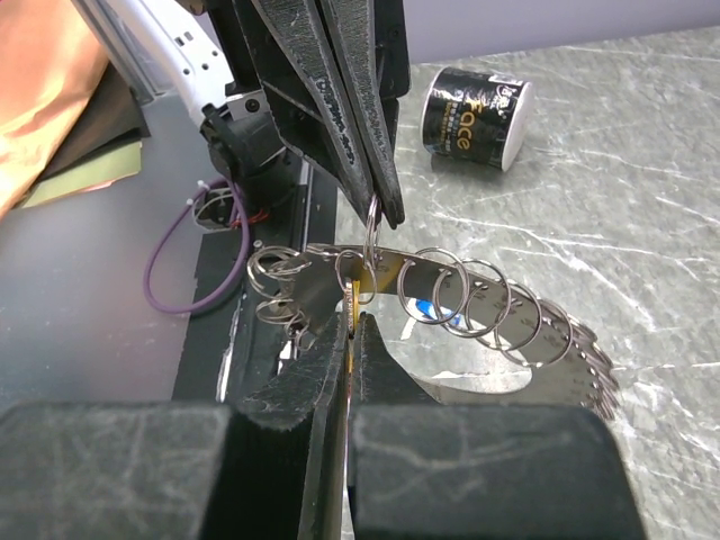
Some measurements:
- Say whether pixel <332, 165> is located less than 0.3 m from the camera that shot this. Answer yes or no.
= yes
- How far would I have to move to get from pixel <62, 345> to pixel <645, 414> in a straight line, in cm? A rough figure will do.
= 59
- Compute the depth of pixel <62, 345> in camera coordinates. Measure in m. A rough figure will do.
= 0.49
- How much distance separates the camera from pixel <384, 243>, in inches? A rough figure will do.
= 20
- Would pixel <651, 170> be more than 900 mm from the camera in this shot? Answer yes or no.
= no
